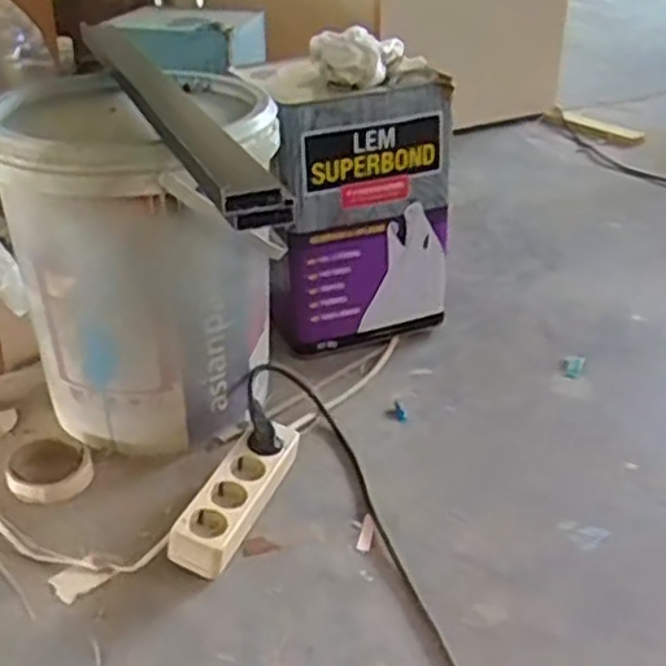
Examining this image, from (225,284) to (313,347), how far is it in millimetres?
278

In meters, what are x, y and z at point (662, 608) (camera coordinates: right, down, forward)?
(0.302, 0.252, 0.769)

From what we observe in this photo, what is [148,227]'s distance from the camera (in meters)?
0.796

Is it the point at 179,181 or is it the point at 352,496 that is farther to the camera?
the point at 352,496

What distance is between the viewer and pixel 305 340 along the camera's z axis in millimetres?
1129

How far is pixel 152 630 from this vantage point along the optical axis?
0.739 meters

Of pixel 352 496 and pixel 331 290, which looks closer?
pixel 352 496

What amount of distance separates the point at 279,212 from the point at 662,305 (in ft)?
2.812

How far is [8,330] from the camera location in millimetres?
1133

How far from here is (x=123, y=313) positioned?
84.0 cm

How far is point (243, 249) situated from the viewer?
880 mm

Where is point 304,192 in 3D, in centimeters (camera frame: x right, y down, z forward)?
(-3.5, -17.0, 101.2)

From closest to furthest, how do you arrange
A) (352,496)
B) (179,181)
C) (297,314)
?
(179,181) < (352,496) < (297,314)

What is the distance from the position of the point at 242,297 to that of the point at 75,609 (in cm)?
35.4

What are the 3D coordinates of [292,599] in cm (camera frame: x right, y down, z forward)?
(-3.7, 24.5, 77.0)

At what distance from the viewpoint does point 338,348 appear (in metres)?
1.143

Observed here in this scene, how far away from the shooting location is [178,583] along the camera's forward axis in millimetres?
780

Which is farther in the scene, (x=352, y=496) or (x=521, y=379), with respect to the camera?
(x=521, y=379)

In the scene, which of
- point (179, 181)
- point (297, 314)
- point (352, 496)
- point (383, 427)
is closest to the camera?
point (179, 181)

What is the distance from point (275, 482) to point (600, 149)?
131.5cm

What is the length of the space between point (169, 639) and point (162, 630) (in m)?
0.012

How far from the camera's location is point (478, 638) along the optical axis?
73.7 cm

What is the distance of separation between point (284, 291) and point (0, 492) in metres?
0.417
